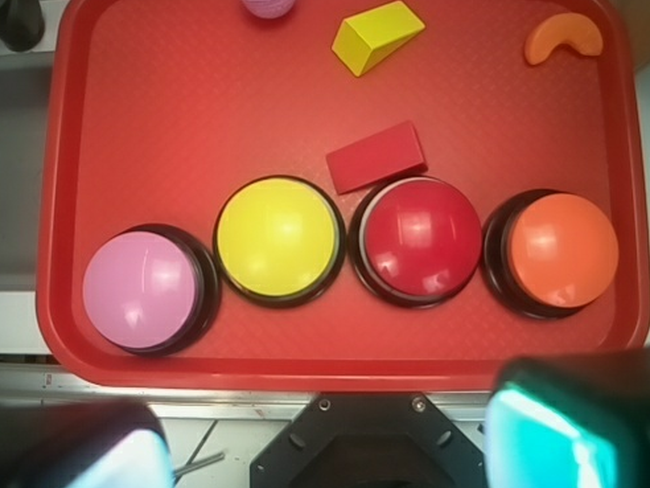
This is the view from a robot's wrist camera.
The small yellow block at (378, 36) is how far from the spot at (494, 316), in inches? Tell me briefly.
From the spot at (494, 316) to the small yellow block at (378, 36) it is 8.2 in.
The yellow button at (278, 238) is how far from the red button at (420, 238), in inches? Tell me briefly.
From the red button at (420, 238) to the yellow button at (278, 238) it is 3.4 in.
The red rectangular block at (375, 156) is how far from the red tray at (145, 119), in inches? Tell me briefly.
From the red tray at (145, 119) to the red rectangular block at (375, 156) it is 6.6 in.
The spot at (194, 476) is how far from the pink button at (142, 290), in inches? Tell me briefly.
From the pink button at (142, 290) to the spot at (194, 476) it is 5.3 in.
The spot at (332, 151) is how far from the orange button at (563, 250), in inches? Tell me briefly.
From the orange button at (563, 250) to the spot at (332, 151) it is 6.5 in.
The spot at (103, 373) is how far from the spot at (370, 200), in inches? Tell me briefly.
From the spot at (370, 200) to the spot at (103, 373) it is 8.2 in.
